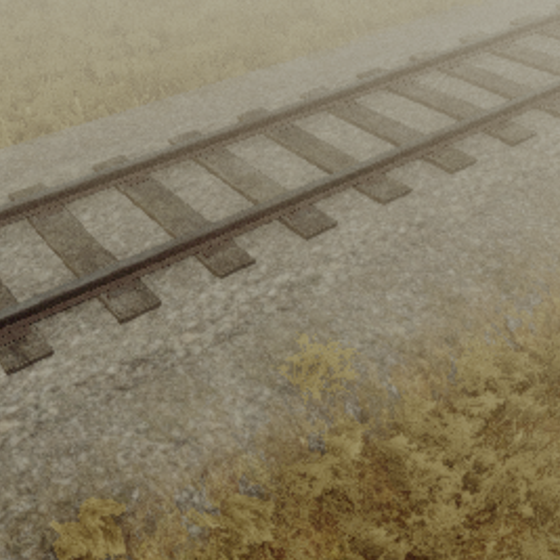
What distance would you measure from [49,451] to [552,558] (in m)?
3.55

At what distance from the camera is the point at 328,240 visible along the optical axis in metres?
6.98

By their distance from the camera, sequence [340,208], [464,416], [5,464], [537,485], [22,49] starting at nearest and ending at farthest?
[5,464], [537,485], [464,416], [340,208], [22,49]

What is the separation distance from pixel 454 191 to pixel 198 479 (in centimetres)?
453

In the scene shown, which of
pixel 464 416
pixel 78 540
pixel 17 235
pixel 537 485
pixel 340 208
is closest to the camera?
pixel 78 540

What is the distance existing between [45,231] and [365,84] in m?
4.98

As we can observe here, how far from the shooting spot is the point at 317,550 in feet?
16.9

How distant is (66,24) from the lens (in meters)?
12.1

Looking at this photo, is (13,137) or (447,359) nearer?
(447,359)

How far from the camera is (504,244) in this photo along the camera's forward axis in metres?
7.43

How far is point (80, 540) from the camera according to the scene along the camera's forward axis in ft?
13.7

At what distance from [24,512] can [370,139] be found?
20.0 feet

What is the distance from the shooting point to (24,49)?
36.4 ft

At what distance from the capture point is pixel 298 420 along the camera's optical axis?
18.0 ft

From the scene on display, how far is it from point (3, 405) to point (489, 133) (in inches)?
263

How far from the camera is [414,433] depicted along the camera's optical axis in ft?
19.1

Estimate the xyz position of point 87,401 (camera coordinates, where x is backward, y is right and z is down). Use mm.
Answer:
(-5214, -1568, 984)

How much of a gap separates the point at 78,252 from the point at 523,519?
14.4ft

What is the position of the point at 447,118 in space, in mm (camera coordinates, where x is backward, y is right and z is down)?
(-9237, 2028, -2066)

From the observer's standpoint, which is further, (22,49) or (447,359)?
(22,49)

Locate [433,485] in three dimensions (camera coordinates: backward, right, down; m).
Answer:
(-5.43, 1.09, 1.55)

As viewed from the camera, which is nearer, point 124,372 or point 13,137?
point 124,372

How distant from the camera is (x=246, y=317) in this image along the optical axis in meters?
6.14
